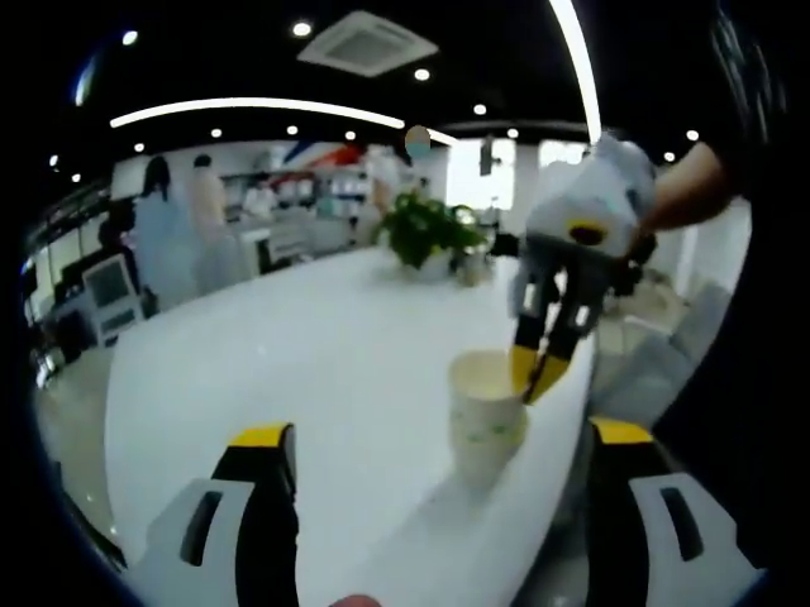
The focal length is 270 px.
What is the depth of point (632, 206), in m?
0.119
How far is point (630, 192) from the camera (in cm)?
11.8
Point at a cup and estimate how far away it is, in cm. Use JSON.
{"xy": [487, 411], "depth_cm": 19.0}
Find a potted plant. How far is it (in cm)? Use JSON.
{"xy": [428, 233], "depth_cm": 80.7}
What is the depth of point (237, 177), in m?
3.483
